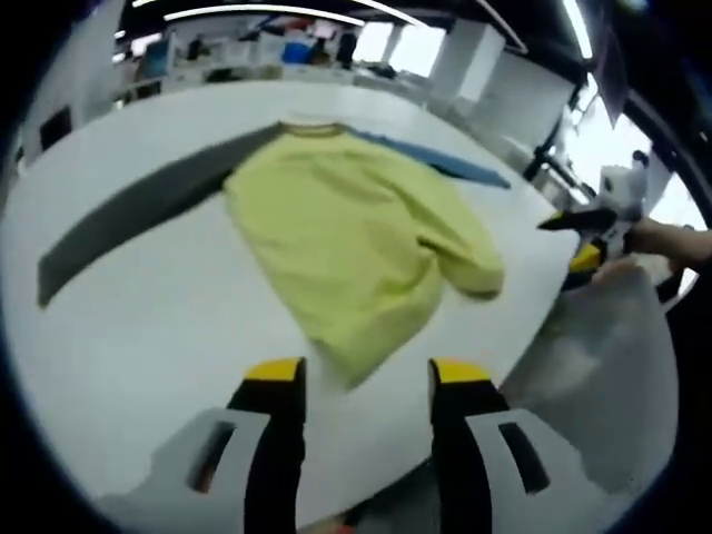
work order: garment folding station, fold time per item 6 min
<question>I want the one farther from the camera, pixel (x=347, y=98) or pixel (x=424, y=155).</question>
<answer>pixel (x=347, y=98)</answer>
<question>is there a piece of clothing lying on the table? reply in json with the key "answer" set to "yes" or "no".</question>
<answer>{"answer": "yes"}</answer>
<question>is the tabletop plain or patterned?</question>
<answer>plain white, no pattern</answer>
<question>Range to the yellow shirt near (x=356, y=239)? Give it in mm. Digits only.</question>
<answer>225</answer>
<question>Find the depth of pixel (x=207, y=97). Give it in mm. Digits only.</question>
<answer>473</answer>
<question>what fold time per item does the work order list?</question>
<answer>the work order lists a fold time of 6 min per item.</answer>
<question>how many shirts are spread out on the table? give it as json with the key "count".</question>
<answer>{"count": 1}</answer>
